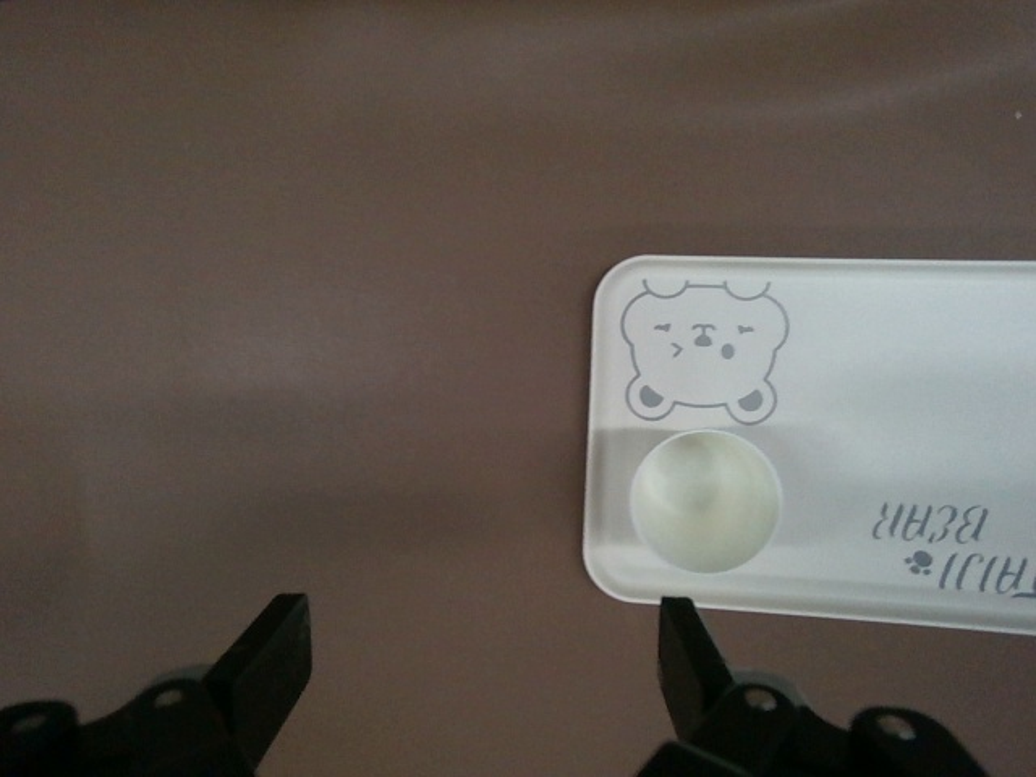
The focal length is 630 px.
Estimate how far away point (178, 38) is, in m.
0.44
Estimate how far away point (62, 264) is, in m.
0.46
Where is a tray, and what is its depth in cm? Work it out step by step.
Pixel: (811, 445)
Edges: (809, 614), (815, 259)
Size in pixels = sqrt((815 - 809)**2 + (614 - 259)**2) = 355 px
Real size ~ 22.2 cm
Depth = focal length * real size / size in pixels = 630 * 22.2 / 355 = 39.4 cm
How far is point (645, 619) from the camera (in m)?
0.41
